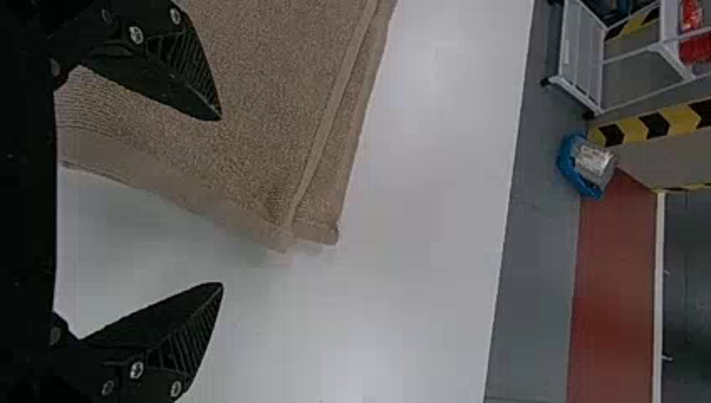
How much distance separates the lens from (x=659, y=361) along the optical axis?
85.22 inches

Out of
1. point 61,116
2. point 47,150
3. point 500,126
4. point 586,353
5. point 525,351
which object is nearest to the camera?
point 47,150

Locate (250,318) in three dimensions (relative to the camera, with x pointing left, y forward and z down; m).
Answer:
(0.070, 0.231, 0.075)

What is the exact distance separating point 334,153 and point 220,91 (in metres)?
0.09

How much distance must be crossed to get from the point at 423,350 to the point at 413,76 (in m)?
0.23

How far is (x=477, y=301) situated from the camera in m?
0.33

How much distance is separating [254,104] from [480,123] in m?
0.22

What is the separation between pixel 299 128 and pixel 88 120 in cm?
12.1

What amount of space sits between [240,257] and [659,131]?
215.1 cm

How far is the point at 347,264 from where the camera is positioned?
0.27 meters

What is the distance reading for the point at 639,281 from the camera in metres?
2.15

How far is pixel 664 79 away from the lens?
67.56 inches

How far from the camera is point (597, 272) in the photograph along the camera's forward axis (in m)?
1.92

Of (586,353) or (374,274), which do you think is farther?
(586,353)

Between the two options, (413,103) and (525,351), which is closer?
(413,103)

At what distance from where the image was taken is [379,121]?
0.978 ft

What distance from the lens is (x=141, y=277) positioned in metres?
0.20

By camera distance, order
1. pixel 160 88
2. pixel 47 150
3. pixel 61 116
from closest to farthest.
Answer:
1. pixel 47 150
2. pixel 160 88
3. pixel 61 116

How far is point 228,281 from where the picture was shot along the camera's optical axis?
0.23 metres

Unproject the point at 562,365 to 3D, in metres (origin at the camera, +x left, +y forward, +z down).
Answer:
(-0.945, 1.692, 0.774)

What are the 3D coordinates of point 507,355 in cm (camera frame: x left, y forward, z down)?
(-60.9, 150.8, 64.6)

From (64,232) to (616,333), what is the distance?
245.0 centimetres

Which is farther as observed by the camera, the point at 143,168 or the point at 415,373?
the point at 415,373
